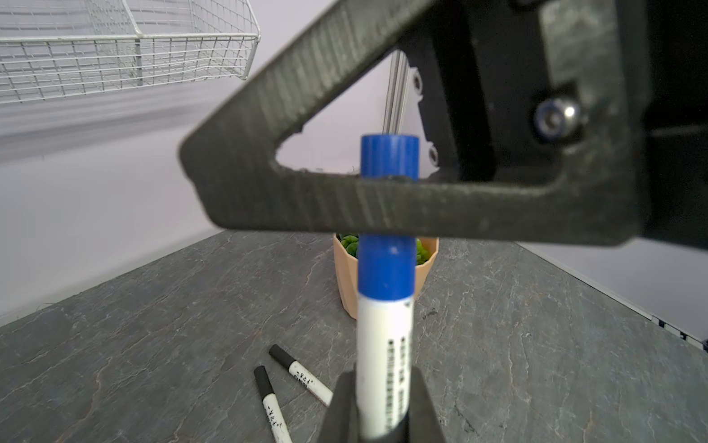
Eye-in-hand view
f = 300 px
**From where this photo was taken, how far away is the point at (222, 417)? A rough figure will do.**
Maybe 33 centimetres.

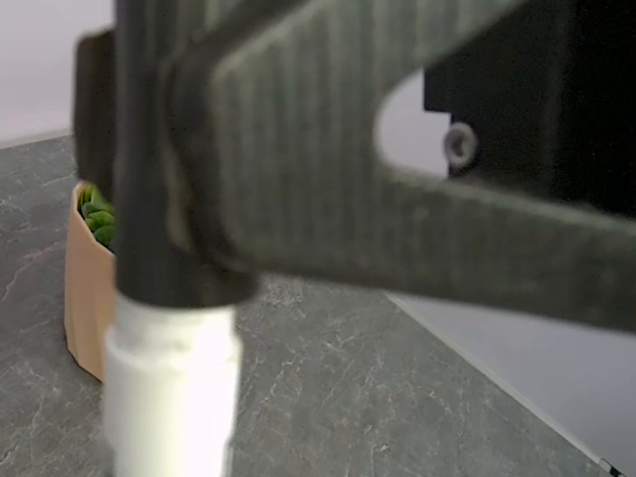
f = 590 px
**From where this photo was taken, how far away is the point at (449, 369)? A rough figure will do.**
Maybe 64 centimetres.

